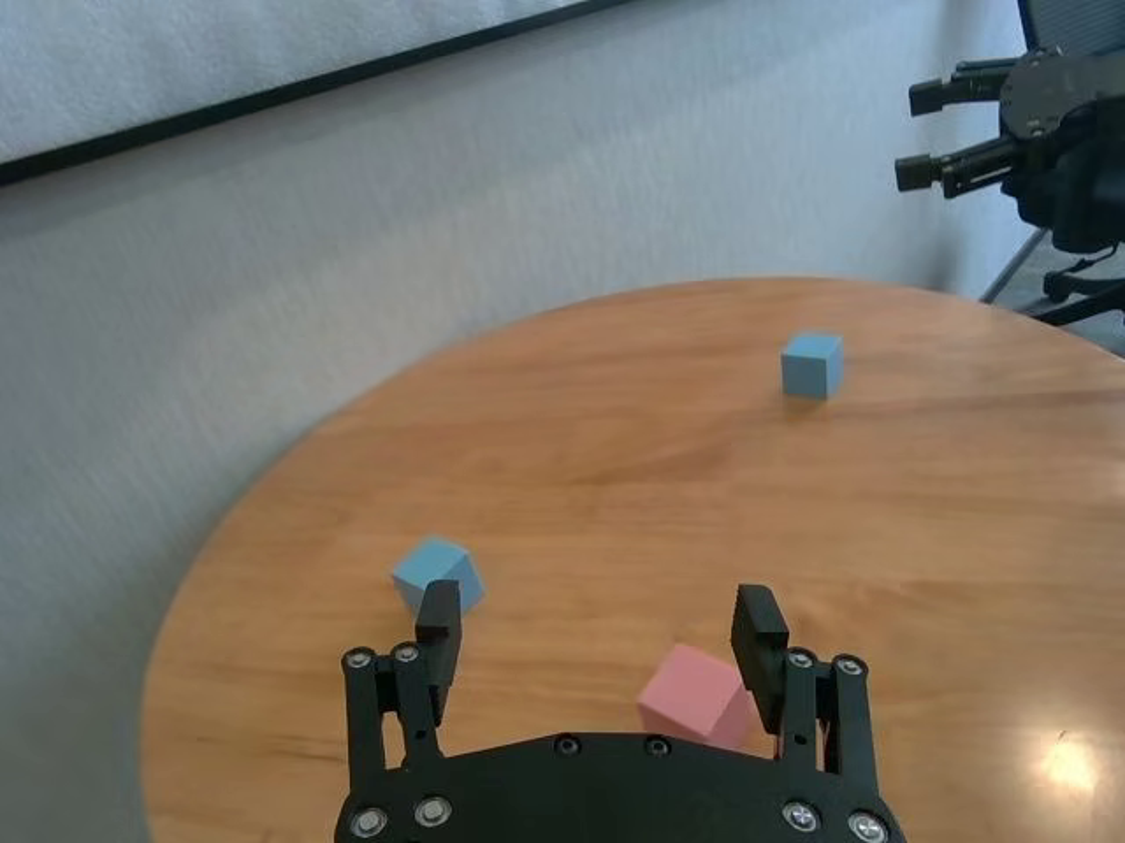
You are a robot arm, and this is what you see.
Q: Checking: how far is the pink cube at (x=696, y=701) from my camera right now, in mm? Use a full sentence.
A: In this image, the depth of the pink cube at (x=696, y=701) is roughly 248 millimeters.
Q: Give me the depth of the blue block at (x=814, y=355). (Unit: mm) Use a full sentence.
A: Seen from the camera, the blue block at (x=814, y=355) lies at a depth of 434 millimeters.
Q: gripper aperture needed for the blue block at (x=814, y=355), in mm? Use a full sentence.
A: For the blue block at (x=814, y=355), the width is 36 millimeters.
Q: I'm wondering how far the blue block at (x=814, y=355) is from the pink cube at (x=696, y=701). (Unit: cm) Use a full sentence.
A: A straight line from the pink cube at (x=696, y=701) to the blue block at (x=814, y=355) would be 26.1 centimeters long.
